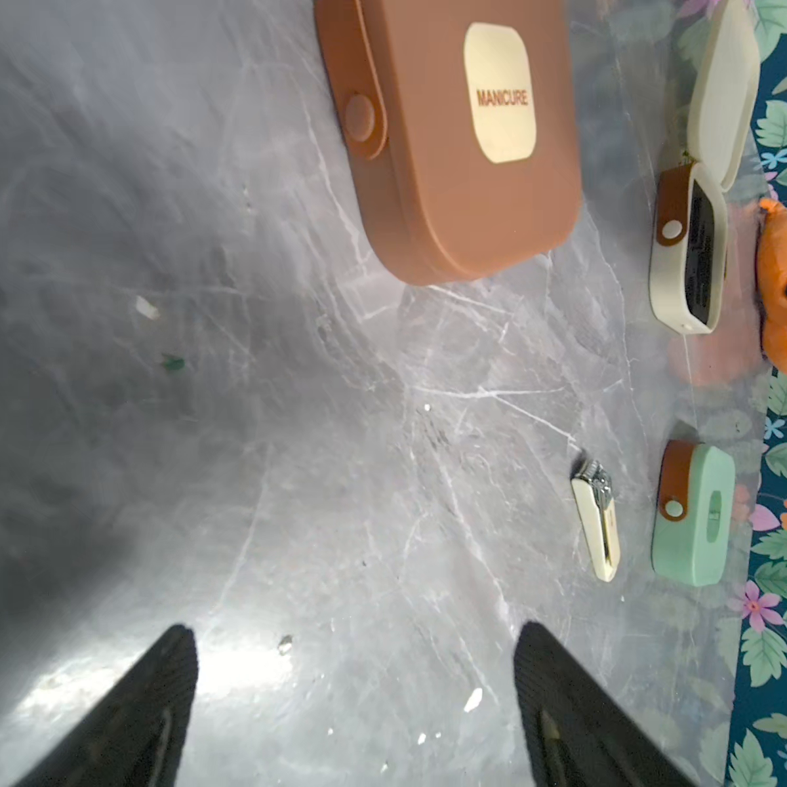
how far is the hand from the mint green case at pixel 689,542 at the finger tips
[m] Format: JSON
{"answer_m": 0.35}
